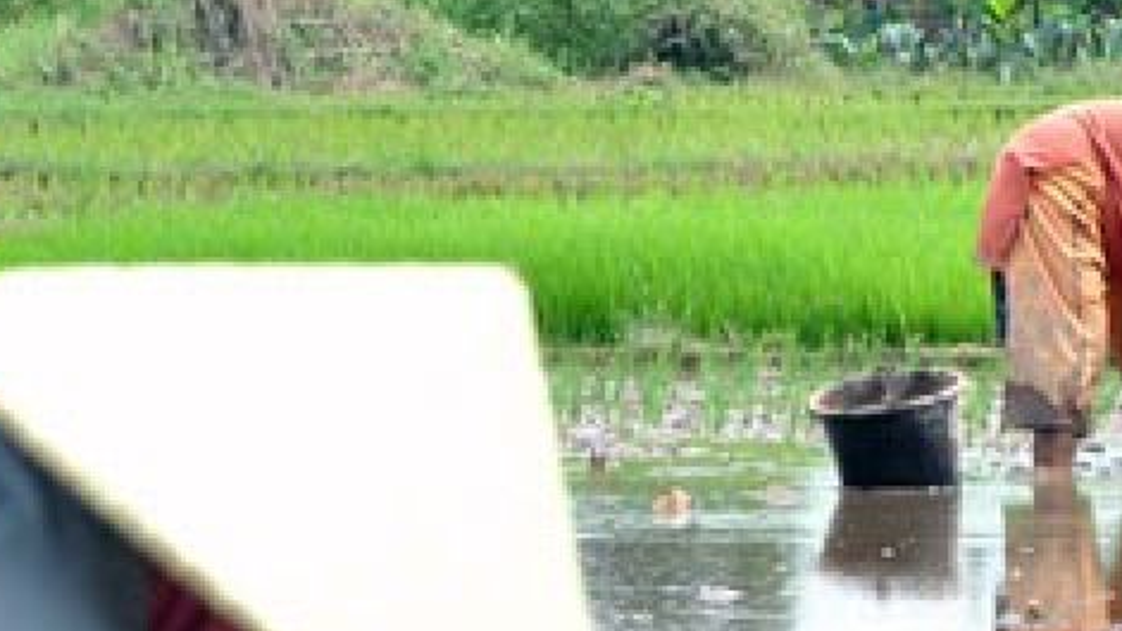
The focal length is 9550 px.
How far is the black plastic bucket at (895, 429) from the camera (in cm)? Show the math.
Edge pixels: (811, 411), (958, 411)
Real size ≈ 35.7 cm
Size in the image = 958 − 811 = 147 px
Depth = focal length × real size / size in the image = 9550 × 35.7 / 147 = 2319.3 cm
